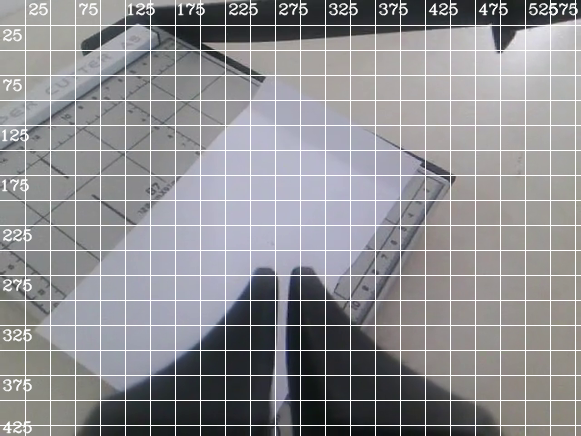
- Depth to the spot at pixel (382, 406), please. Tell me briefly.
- 6.1 centimeters or so.
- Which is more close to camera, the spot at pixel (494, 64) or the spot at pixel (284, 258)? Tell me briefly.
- That would be the spot at pixel (284, 258).
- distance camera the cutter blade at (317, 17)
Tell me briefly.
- Roughly 22.2 centimeters.
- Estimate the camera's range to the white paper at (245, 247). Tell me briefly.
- It's about 20.9 centimeters away.
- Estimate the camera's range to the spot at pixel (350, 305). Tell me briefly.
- Somewhere near 19.5 centimeters.
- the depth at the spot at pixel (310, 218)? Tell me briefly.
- It's roughly 22.0 centimeters from the lens.
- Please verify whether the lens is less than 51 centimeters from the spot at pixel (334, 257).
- yes
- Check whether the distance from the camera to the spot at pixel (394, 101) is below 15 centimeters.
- no
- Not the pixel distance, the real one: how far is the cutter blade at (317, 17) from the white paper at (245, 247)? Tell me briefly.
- 12.0 centimeters
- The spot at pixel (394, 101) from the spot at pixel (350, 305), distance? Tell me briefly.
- About 18.8 centimeters apart.
